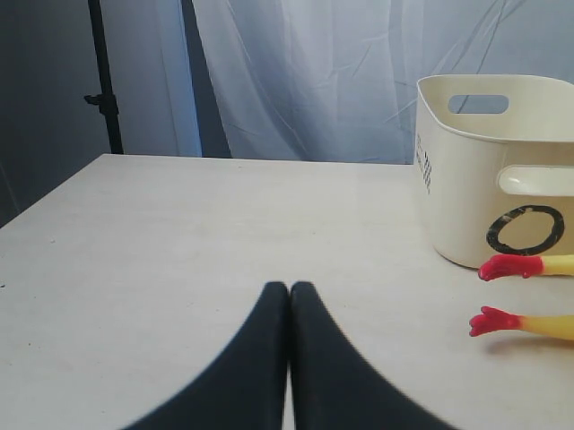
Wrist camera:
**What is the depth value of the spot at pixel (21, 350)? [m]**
0.369 m

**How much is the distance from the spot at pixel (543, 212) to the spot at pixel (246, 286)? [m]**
0.282 m

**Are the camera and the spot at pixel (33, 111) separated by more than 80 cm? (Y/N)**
Y

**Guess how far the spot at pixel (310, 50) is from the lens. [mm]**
802 mm

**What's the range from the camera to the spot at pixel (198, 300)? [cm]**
41.7 cm

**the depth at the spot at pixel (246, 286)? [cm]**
43.3 cm

